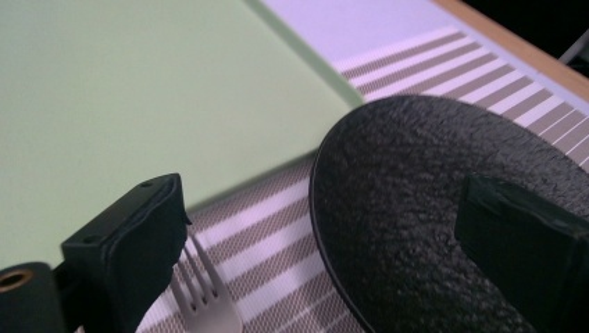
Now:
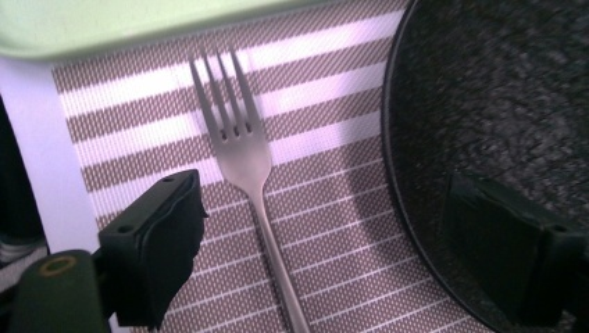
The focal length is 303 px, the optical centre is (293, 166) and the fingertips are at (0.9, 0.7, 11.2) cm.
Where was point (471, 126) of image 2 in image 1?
[393, 238]
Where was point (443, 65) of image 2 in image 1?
[352, 201]
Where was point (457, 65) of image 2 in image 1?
[363, 199]
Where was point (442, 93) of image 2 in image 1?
[360, 220]
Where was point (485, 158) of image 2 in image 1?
[416, 259]
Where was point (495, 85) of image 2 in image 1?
[396, 204]
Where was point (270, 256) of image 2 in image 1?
out of view
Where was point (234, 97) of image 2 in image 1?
[198, 272]
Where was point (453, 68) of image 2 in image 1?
[361, 201]
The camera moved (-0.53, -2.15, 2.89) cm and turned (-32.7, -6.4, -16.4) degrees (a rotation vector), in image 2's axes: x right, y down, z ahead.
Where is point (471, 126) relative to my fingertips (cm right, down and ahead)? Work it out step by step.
In image 1: (393, 238)
Lens distortion: small
With the camera's turn undone = (393, 238) rotated by (32.7, 6.4, 16.4) degrees = (433, 94)
Shift in x = 433 − 471 = -38 px
Pixels from centre = 433 − 293 = 140 px
Depth = (focal length × move right − pixels from centre × move ahead) / shift = (303 × (-0.53) − 140 × 2.89) / (-38) = (-160.59 − 404.6) / (-38) = -565.19 / (-38) = 14.9 cm
Right of the camera = (x − centre x) × depth / focal length = (471 − 293) × 14.9 / 303 = 8.8 cm
Down from the camera = (y − centre y) × depth / focal length = (126 − 166) × 14.9 / 303 = -2.0 cm
From the fingertips = (right, down, depth) − fingertips = (8.8, -2.0, 14.9) − (0.9, 0.7, 11.2) = (7.9, -2.7, 3.7) cm
Would closing now pinch that exact spot? no
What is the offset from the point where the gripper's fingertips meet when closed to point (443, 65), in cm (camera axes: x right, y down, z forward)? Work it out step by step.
In image 1: (352, 201)
Lens distortion: small
With the camera's turn undone = (352, 201) rotated by (32.7, 6.4, 16.4) degrees = (409, 42)
Shift in x = 409 − 443 = -34 px
Pixels from centre = 409 − 293 = 116 px
Depth = (focal length × move right − pixels from centre × move ahead) / shift = (303 × (-0.53) − 116 × 2.89) / (-34) = (-160.59 − 335.24) / (-34) = -495.83 / (-34) = 14.6 cm
Right of the camera = (x − centre x) × depth / focal length = (443 − 293) × 14.6 / 303 = 7.2 cm
Down from the camera = (y − centre y) × depth / focal length = (65 − 166) × 14.6 / 303 = -4.9 cm
From the fingertips = (right, down, depth) − fingertips = (7.2, -4.9, 14.6) − (0.9, 0.7, 11.2) = (6.3, -5.6, 3.4) cm
Would closing now pinch that exact spot? no
